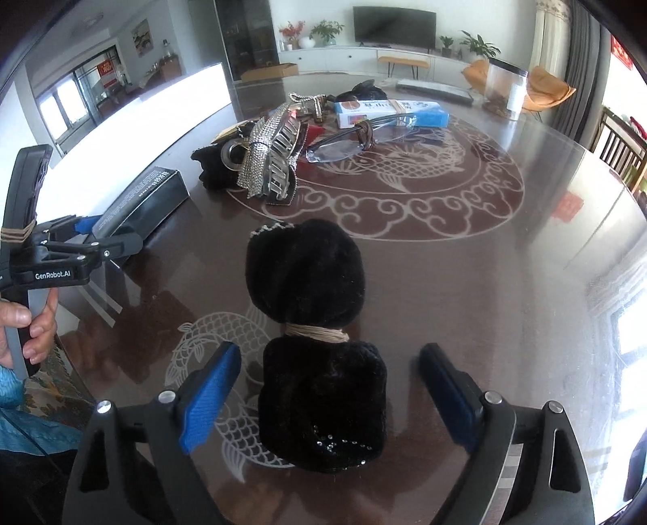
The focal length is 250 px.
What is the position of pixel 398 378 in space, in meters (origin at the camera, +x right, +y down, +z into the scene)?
(0.036, 0.050, 0.114)

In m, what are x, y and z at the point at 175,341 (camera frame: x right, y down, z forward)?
(-0.096, 0.040, 0.132)

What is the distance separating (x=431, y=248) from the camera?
6.10 inches

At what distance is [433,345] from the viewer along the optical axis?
11.1 cm

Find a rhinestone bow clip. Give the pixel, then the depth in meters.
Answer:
[275,150], 0.171 meters

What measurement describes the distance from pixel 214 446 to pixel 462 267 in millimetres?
182

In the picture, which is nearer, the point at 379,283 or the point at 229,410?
the point at 229,410

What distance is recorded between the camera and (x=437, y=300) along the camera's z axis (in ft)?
0.443

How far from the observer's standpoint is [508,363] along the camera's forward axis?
10.8 centimetres

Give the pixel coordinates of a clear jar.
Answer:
(506,89)

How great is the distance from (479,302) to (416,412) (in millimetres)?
76

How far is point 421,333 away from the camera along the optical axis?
0.125 m

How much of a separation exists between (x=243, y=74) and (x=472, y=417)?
137.25 inches

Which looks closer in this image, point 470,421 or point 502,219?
point 470,421

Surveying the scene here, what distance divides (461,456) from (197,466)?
13.7 centimetres

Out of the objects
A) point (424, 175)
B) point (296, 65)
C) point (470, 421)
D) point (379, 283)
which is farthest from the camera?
point (296, 65)

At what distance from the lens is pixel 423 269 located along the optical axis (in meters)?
0.147

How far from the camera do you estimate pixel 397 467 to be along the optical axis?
89 mm

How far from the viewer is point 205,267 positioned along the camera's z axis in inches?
6.37
